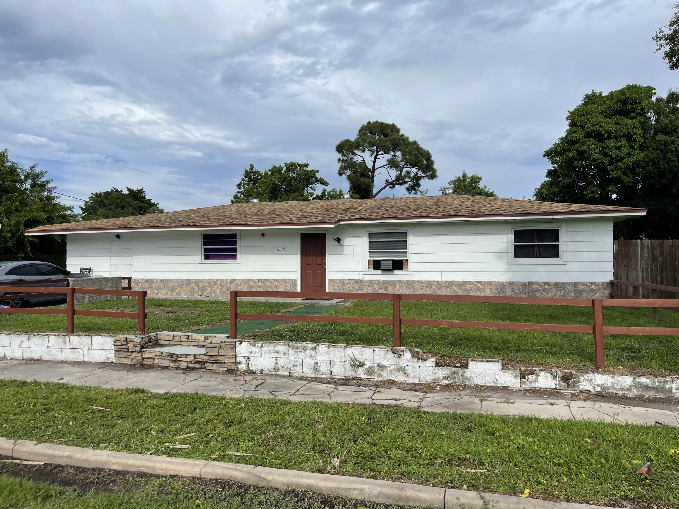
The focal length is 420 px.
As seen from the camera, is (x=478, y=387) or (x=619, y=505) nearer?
(x=619, y=505)

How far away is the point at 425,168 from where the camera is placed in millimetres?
39031

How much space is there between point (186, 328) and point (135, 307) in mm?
4227

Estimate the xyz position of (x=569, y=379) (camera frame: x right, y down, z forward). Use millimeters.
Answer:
(2748, 1487, 5012)

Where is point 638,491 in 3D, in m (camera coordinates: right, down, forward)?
(2.02, 1.60, 2.84)

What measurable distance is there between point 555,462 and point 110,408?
14.3ft

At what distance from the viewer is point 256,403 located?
4688 millimetres

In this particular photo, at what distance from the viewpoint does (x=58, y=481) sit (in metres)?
3.23

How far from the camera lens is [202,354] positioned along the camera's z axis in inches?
247

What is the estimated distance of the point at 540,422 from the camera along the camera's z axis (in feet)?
13.1

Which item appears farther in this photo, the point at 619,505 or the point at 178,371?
the point at 178,371

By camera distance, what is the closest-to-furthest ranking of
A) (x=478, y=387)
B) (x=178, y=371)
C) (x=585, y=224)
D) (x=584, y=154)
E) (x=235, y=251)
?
(x=478, y=387)
(x=178, y=371)
(x=585, y=224)
(x=235, y=251)
(x=584, y=154)

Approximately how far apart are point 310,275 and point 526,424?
11.6 meters

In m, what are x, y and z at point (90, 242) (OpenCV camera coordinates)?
(-9.86, -0.49, 16.61)

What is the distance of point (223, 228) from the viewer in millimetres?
14898

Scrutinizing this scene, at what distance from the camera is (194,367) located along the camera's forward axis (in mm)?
6258

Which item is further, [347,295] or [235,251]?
[235,251]

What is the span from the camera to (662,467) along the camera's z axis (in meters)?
3.10

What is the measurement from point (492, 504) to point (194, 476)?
217 centimetres

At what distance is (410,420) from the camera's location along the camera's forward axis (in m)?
4.08

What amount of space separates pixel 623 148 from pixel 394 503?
24.3 meters

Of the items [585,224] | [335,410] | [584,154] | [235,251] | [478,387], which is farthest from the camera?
[584,154]

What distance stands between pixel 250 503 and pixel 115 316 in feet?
16.5
